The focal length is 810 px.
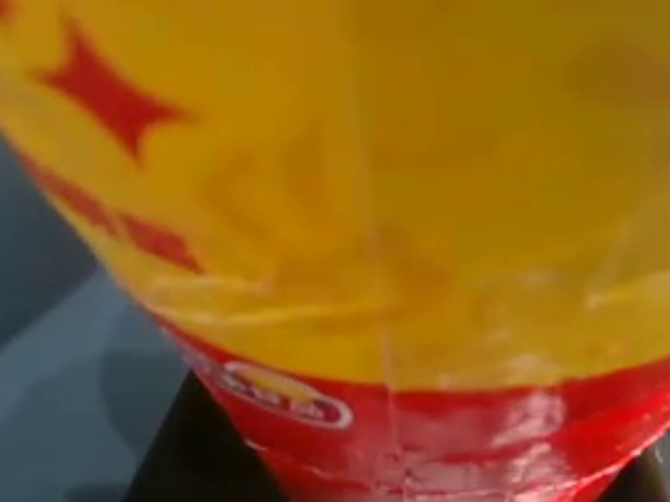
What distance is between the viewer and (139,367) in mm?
258

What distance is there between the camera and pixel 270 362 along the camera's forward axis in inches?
2.19

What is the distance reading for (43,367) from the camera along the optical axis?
25.8 centimetres

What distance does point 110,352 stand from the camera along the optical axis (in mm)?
262

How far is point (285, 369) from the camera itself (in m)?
0.056

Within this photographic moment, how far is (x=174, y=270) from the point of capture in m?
0.050
